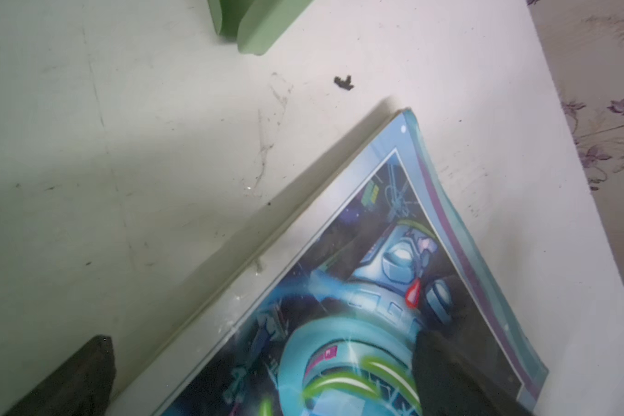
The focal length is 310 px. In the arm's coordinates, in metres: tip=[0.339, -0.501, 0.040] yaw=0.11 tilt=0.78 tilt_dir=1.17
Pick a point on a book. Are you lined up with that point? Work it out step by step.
Book: pixel (356, 308)
Where the gripper would land if it went straight down: (234, 326)
Gap right in the image ≈ 0.062 m
Gap up in the image ≈ 0.001 m
Image right, in the arm's axes = (cos(yaw), sin(yaw)) = (cos(0.11), sin(0.11)) = (0.994, 0.110)
Image up, in the arm's axes = (-sin(yaw), cos(yaw)) = (-0.110, 0.994)
Move = gap right · image right + gap up · image up = 0.062 · (0.994, 0.110) + 0.001 · (-0.110, 0.994) = (0.062, 0.008) m
Goal = tip + move = (0.339, -0.501) + (0.062, 0.008) = (0.401, -0.493) m
Length of the move = √(0.062² + 0.008²) = 0.063 m
Lined up (within 0.02 m)? 0.063 ≥ 0.02, so no
